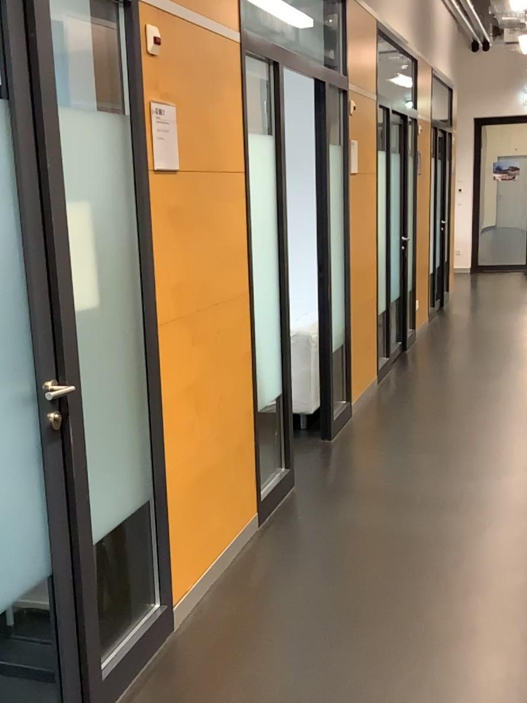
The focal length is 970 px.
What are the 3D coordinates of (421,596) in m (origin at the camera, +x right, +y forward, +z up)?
(0.59, 3.56, -0.91)

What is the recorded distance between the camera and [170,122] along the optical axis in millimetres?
3377

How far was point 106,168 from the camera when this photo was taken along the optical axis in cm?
296

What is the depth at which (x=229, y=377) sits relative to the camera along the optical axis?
3.95 m

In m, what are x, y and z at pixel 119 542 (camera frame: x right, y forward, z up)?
(-0.45, 3.04, -0.60)

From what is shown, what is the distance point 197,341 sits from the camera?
3.66 meters

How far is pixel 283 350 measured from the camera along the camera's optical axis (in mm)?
4812

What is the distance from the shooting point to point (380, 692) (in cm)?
290

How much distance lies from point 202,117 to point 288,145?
118 cm

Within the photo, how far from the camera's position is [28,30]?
94.3 inches

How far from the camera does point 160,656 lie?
3.19 m

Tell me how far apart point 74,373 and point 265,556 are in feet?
5.59

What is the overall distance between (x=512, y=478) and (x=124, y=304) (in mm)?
2593

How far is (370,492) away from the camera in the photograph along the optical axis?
474cm

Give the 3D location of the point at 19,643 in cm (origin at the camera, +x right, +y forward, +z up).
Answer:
(-80, 313, -95)
